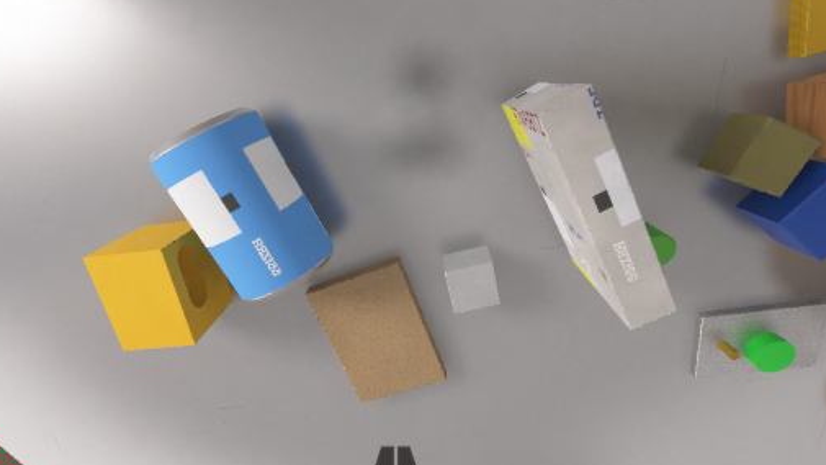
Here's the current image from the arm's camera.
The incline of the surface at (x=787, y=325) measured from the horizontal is 0°.
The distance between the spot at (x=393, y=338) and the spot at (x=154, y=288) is 17.7 cm.
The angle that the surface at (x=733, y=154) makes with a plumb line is 1°.
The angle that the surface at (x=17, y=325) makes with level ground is 0°.
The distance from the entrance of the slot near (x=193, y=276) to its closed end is 1.3 cm.
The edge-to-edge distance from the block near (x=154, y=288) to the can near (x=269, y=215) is 1.5 cm.
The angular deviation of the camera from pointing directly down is 18°.
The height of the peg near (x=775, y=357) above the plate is 1.3 cm.
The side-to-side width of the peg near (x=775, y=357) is 2.9 cm.
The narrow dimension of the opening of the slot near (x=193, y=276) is 2.4 cm.
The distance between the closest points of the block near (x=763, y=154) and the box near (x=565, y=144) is 7.3 cm.
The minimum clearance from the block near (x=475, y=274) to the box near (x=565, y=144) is 5.2 cm.
